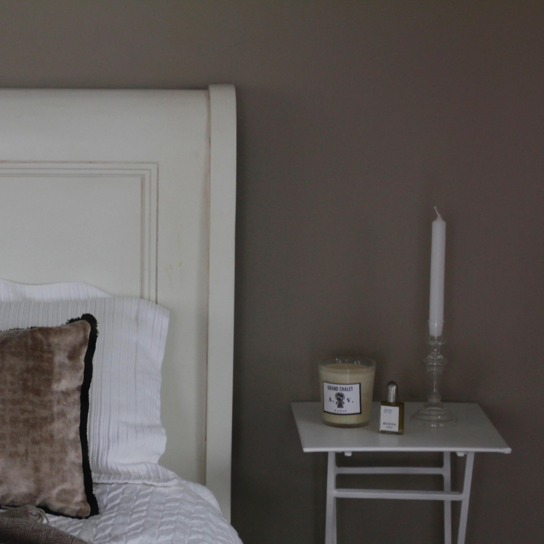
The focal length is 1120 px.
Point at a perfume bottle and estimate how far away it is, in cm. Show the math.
Location: (392, 412)
Opposite edges: (391, 432), (392, 382)
Apparent size = √((392 − 391)² + (432 − 382)²) = 50 px
Real size ≈ 7.2 cm
Depth = focal length × real size / apparent size = 1120 × 7.2 / 50 = 161.3 cm
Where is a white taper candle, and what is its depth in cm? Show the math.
Location: (438, 277)
Opposite edges: (434, 335), (436, 207)
Apparent size = √((436 − 434)² + (335 − 207)²) = 128 px
Real size ≈ 18.6 cm
Depth = focal length × real size / apparent size = 1120 × 18.6 / 128 = 162.8 cm
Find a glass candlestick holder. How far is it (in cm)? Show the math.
Location: (434, 397)
Opposite edges: (434, 335), (434, 425)
Apparent size = 425 − 335 = 90 px
Real size ≈ 13.1 cm
Depth = focal length × real size / apparent size = 1120 × 13.1 / 90 = 163.0 cm
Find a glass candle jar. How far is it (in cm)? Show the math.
Location: (346, 390)
Opposite edges: (345, 426), (348, 357)
Apparent size = √((348 − 345)² + (426 − 357)²) = 69 px
Real size ≈ 10.0 cm
Depth = focal length × real size / apparent size = 1120 × 10.0 / 69 = 162.3 cm
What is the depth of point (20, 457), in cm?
139.8
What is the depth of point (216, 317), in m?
1.671
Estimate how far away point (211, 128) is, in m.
1.642
